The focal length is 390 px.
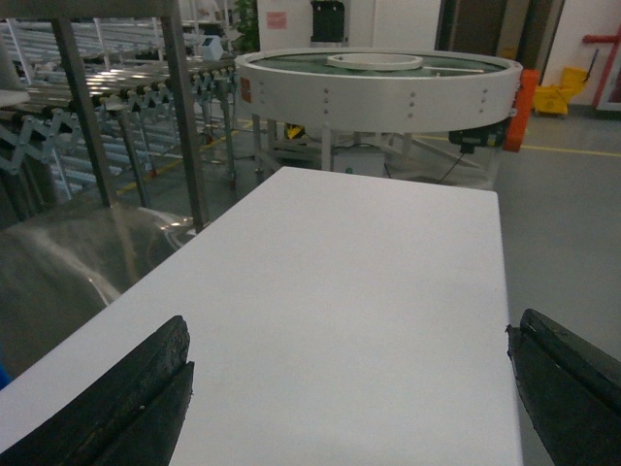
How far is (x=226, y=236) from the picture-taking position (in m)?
0.66

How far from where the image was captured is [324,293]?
1.728 feet

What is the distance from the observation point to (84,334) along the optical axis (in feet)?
1.50

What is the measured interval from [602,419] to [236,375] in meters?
0.37

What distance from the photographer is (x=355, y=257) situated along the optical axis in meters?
0.60

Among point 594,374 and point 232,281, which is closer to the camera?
point 594,374

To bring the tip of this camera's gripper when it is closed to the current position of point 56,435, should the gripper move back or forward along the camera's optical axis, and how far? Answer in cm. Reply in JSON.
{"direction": "back", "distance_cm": 3.7}

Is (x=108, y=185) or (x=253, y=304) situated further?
(x=108, y=185)

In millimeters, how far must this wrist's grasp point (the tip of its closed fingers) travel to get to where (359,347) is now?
353

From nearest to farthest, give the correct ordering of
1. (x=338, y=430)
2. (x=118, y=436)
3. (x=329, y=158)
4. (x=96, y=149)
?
(x=118, y=436) < (x=338, y=430) < (x=96, y=149) < (x=329, y=158)

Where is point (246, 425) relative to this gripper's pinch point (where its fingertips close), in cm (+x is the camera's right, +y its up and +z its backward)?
(-7.4, -14.5, -25.4)

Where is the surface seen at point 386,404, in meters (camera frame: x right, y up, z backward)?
(0.065, -0.156, -0.374)

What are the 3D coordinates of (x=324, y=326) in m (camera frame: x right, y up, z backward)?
(0.007, -0.102, -0.469)

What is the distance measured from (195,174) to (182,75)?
0.904 ft

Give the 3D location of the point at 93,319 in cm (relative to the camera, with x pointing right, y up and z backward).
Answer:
(-27.7, -9.6, -48.0)

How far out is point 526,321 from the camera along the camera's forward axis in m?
0.10

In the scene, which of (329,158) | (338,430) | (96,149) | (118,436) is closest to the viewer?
(118,436)

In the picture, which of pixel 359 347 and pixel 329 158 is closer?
pixel 359 347

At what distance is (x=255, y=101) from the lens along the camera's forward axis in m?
2.00

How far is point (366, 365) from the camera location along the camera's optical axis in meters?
0.41

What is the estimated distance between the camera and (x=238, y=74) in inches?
82.52

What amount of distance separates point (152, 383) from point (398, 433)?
32.1 cm

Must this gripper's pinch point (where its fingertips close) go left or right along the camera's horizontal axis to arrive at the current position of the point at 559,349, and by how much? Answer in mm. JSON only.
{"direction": "right", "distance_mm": 44}

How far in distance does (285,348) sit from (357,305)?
0.12m

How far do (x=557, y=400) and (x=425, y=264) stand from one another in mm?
513

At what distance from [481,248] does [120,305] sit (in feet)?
1.76

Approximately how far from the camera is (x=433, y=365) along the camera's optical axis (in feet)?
1.36
